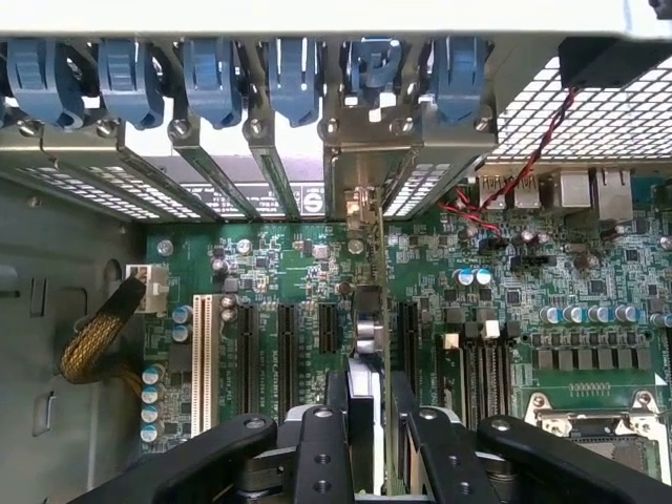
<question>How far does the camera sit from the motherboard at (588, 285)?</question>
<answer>Approx. 218 millimeters.</answer>
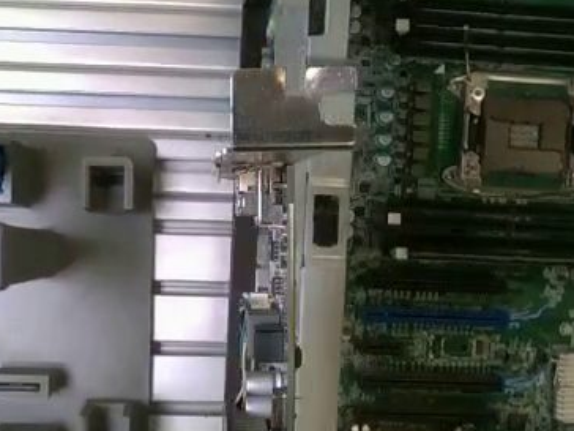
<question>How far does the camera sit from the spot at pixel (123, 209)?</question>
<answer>Approx. 366 millimeters.</answer>
